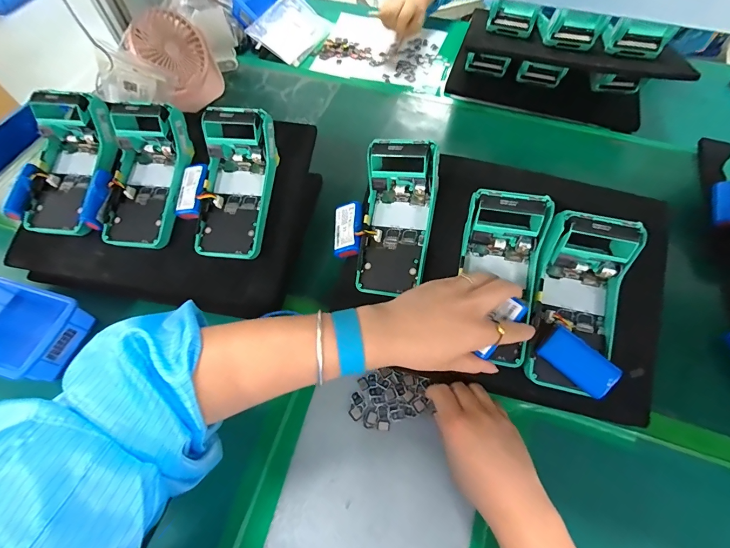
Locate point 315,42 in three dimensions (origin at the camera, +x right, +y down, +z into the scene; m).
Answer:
(-0.108, -0.502, 0.749)

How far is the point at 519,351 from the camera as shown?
1.148 ft

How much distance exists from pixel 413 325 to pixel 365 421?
0.506ft

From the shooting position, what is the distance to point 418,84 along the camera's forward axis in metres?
0.676

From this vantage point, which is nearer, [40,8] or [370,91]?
[370,91]

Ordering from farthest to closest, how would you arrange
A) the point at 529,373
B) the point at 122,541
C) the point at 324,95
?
the point at 324,95 > the point at 529,373 > the point at 122,541

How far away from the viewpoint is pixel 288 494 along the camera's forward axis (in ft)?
1.152

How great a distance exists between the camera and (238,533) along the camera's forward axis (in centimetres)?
33.7

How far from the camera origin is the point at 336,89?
649 mm

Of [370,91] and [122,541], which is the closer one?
[122,541]

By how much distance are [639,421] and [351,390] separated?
296 mm

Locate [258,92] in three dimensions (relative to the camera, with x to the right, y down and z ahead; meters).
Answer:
(-0.204, -0.347, 0.660)

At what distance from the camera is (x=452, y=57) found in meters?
0.719

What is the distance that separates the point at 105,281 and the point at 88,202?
0.314 ft

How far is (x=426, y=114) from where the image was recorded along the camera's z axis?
25.31 inches

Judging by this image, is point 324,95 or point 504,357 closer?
point 504,357

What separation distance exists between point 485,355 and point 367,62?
648 millimetres

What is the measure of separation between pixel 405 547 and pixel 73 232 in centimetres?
50.0

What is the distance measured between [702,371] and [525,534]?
0.332 meters

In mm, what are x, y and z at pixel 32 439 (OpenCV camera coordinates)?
(-186, 92, 193)

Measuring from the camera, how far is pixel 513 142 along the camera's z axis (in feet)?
2.024

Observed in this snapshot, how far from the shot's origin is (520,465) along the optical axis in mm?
295

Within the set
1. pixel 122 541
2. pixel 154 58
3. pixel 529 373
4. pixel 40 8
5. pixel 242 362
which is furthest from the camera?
pixel 40 8
